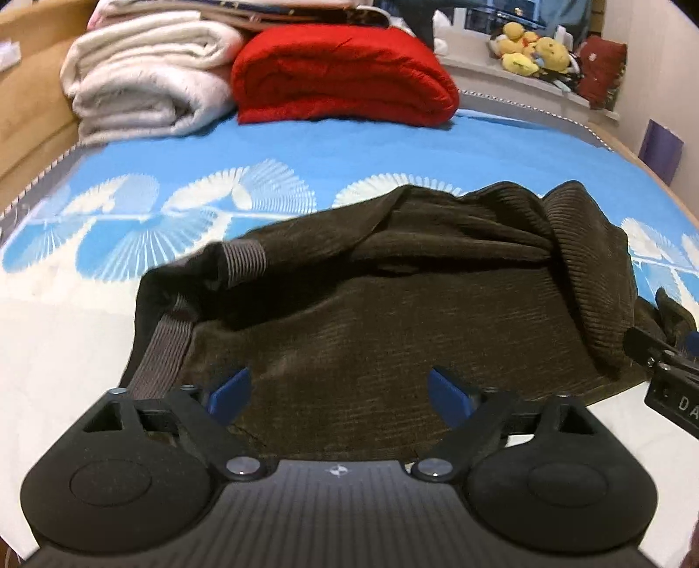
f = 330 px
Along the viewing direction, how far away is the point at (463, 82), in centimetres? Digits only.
104.7
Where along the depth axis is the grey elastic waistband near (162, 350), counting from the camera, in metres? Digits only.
0.260
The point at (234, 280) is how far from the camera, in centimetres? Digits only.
25.7
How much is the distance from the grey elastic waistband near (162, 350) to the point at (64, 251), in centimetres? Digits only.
38.7
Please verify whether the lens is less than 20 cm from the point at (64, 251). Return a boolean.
false
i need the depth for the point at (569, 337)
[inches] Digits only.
12.0
